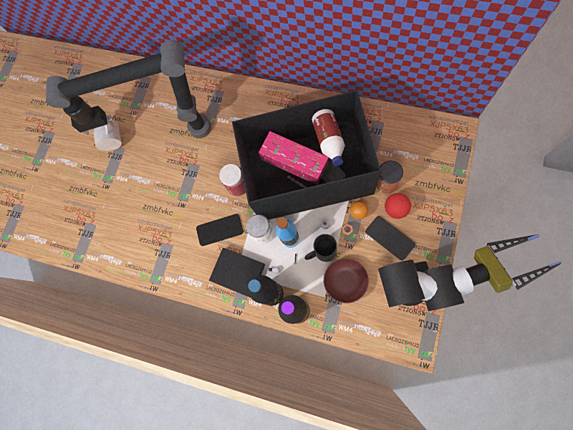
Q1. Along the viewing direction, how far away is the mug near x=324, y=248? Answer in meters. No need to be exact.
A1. 1.3 metres or so.

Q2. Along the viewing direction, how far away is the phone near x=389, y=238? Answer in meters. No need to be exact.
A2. 1.3 metres or so.

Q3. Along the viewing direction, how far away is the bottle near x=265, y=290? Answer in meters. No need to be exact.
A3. 1.1 metres or so.

